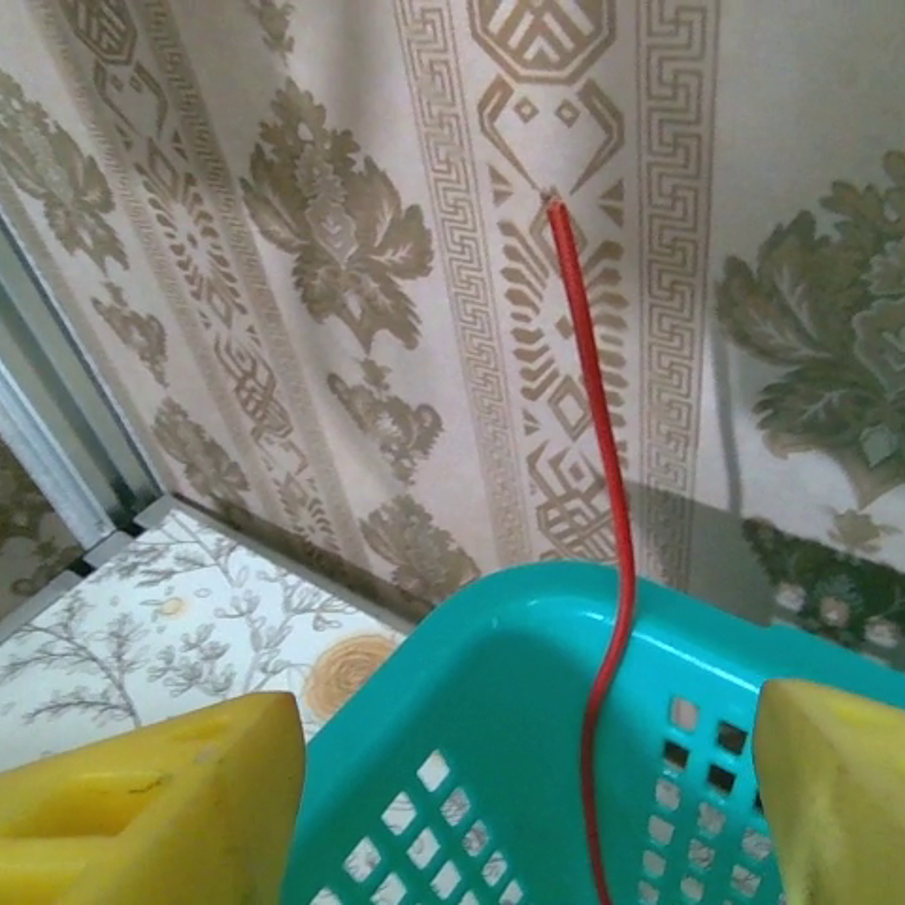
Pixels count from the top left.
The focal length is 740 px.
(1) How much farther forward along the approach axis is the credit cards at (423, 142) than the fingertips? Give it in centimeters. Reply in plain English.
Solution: I can't find the credit cards in this picture.
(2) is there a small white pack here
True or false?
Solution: false
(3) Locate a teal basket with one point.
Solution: (470, 651)
